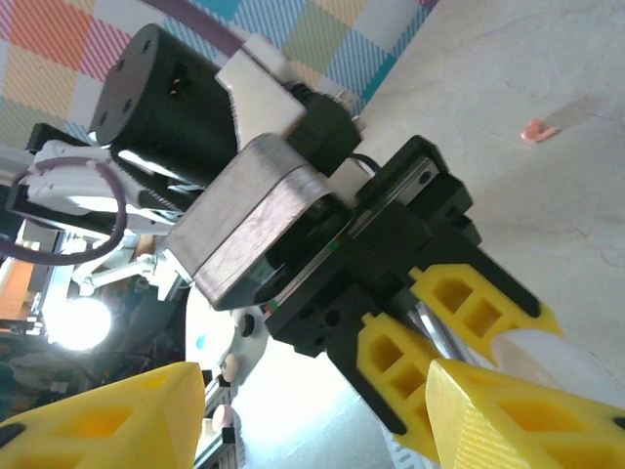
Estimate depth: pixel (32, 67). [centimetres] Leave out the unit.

56.2

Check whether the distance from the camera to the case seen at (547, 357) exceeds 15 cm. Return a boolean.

False

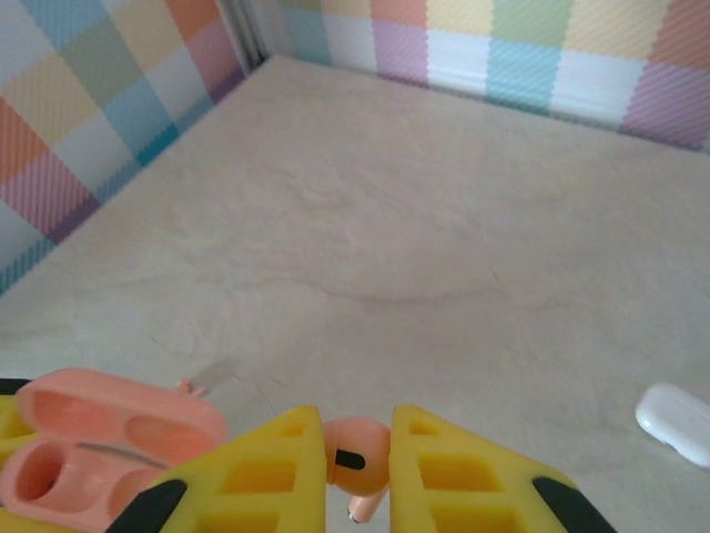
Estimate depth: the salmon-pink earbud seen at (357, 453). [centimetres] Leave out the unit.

8.7

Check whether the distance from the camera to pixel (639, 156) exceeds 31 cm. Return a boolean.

True

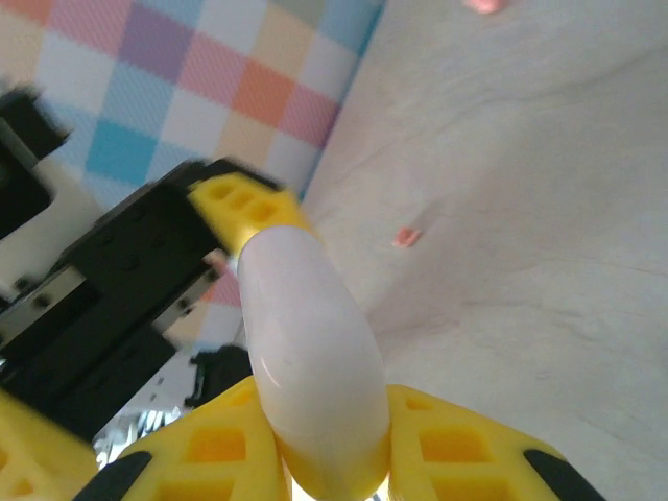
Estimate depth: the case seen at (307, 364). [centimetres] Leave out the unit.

6.3

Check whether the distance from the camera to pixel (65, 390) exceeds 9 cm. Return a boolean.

True

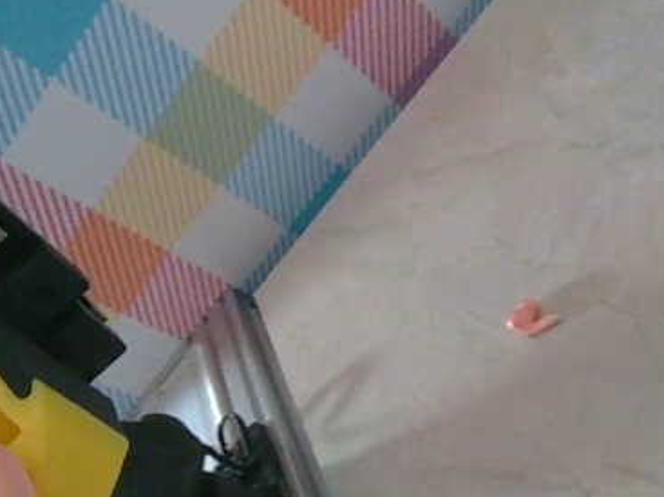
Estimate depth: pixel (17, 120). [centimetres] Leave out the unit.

64.8

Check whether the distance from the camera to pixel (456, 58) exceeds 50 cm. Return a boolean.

True

